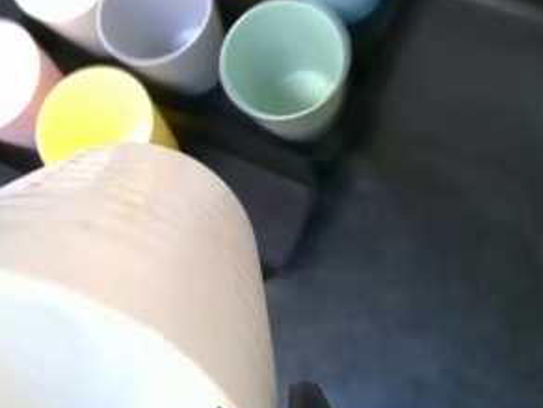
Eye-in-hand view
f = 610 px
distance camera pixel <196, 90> 0.416m
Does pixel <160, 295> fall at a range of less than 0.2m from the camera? Yes
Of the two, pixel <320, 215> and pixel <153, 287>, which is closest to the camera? Pixel <153, 287>
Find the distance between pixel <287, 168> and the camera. 0.419m
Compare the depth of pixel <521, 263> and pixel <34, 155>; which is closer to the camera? Pixel <521, 263>
